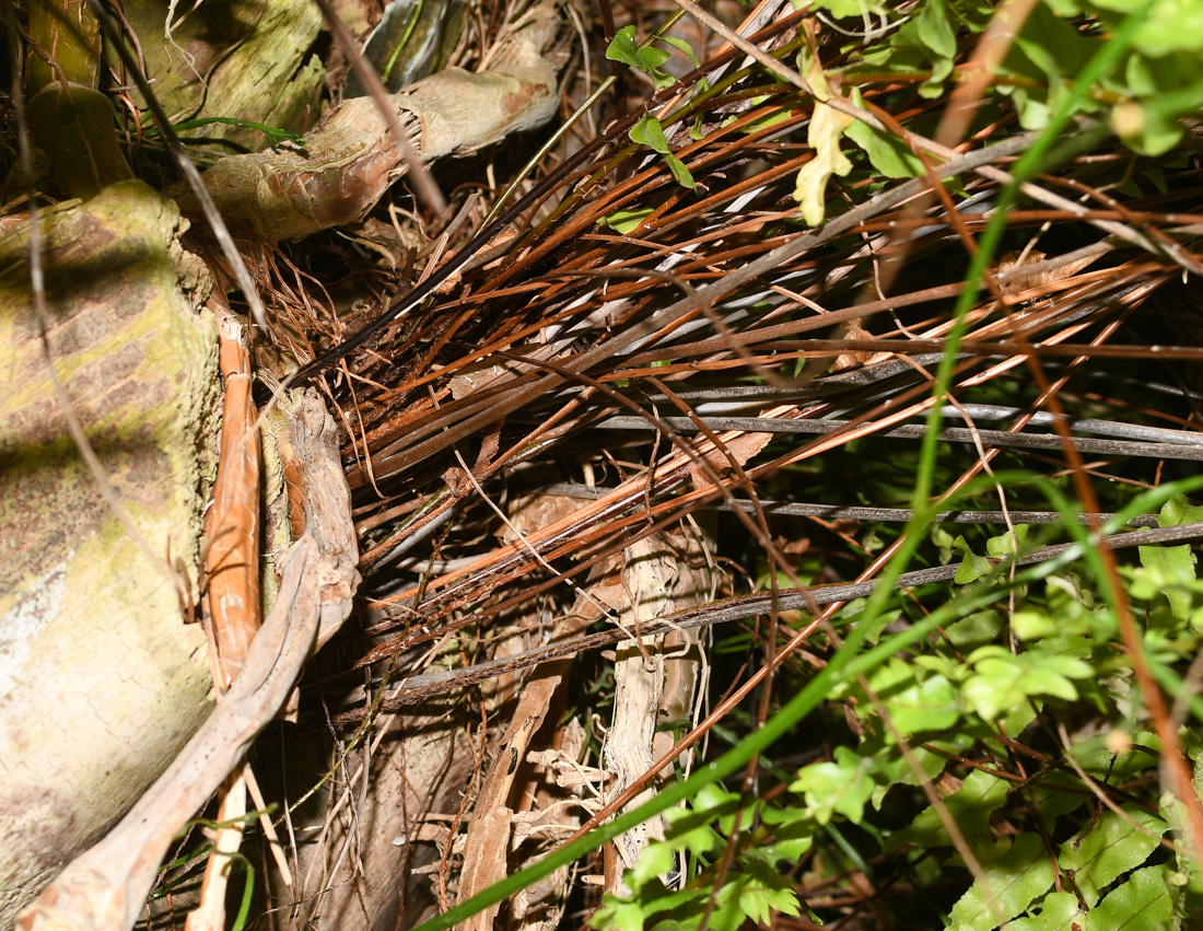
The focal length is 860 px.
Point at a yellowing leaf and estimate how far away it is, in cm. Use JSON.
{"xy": [821, 162], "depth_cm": 25.1}
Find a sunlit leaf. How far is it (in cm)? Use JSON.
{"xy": [1110, 848], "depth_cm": 30.2}
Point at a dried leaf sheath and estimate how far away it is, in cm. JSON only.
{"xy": [233, 514], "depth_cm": 26.1}
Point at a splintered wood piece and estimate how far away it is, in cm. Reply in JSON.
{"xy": [650, 681], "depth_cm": 33.7}
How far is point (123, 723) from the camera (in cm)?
24.4
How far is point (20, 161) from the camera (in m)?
0.29
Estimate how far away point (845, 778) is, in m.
0.23
